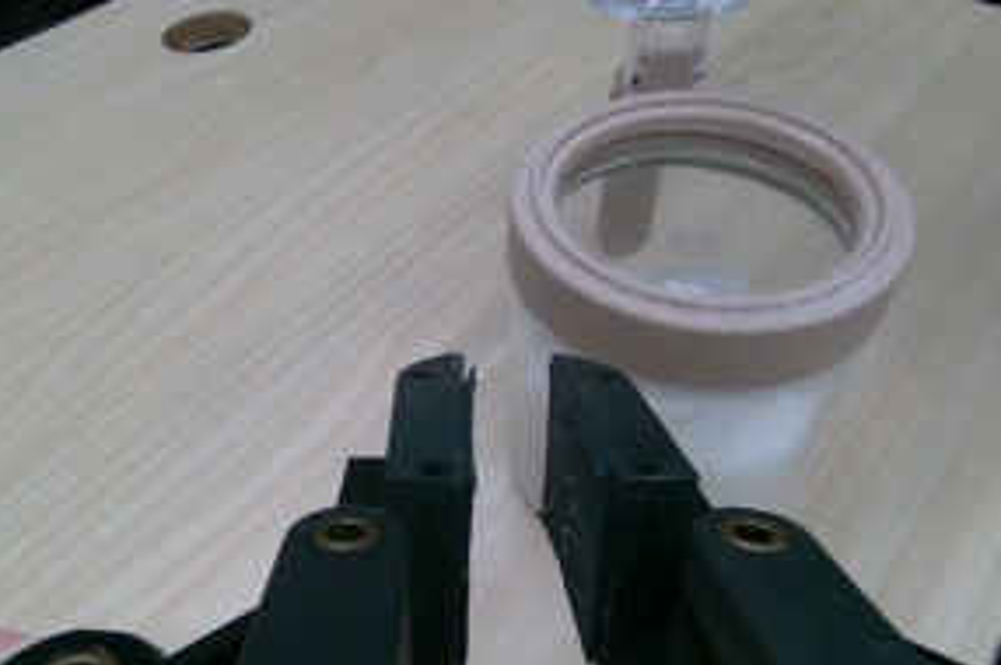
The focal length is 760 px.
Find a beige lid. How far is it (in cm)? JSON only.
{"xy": [708, 341], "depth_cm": 13.3}
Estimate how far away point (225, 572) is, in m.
0.211
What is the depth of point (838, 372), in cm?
15.0
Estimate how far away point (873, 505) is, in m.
0.213
